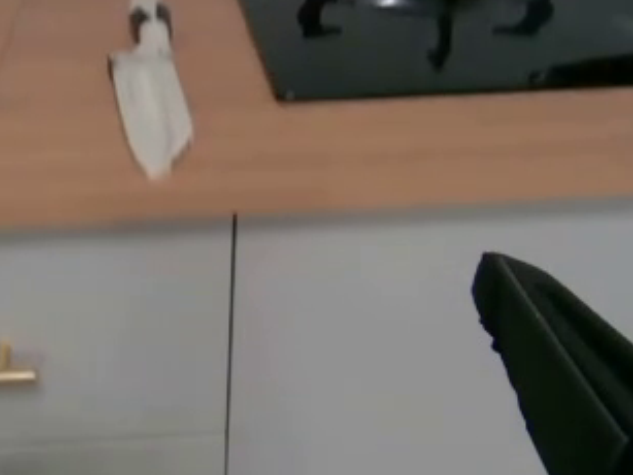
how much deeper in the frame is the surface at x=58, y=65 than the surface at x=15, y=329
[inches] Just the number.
2.5
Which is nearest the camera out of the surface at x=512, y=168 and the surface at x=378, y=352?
surface at x=512, y=168
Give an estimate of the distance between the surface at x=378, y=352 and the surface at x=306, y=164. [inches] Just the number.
6.8
